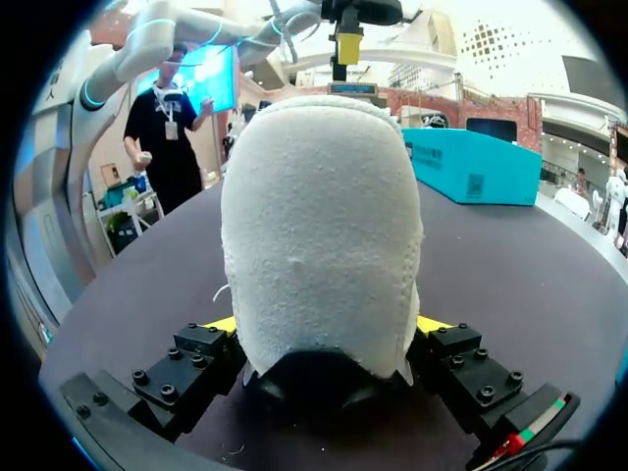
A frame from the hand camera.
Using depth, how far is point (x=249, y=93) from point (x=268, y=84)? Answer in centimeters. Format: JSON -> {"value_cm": 101.4}
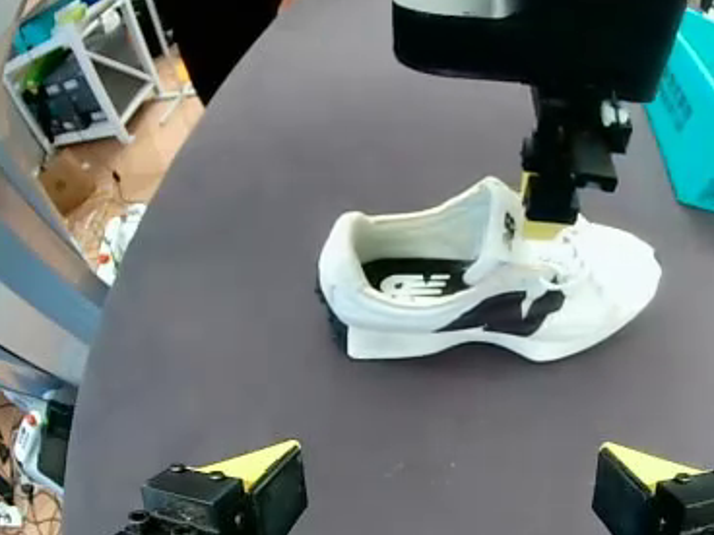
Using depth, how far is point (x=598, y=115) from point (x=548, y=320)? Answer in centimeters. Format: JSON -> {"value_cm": 18.5}
